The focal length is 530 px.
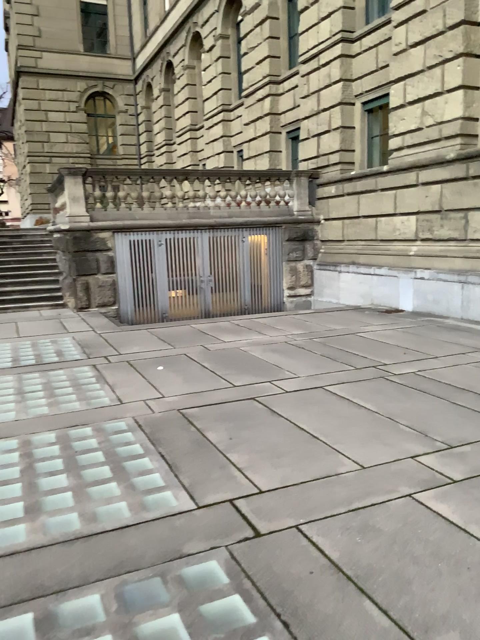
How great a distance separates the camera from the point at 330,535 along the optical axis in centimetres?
266

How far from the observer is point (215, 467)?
3.47 metres

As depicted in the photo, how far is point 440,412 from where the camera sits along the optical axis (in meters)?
4.32

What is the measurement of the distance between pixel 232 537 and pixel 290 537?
0.29 meters

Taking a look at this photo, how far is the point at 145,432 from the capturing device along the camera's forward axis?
4094 millimetres

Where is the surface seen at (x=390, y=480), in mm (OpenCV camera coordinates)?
(912, 1009, 3205)

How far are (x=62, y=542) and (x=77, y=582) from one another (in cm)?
35

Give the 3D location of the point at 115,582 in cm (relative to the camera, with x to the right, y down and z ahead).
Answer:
(-55, 119, 234)

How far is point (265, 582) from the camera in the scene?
7.55 ft

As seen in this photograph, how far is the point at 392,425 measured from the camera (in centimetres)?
410

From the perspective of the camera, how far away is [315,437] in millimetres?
3922

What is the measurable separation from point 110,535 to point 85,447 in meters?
1.20

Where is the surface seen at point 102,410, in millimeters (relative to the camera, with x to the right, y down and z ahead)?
(-1185, 843, 4609)

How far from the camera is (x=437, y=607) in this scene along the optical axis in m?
2.13

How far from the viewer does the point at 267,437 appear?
395 cm

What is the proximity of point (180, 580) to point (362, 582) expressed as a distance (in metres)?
0.80
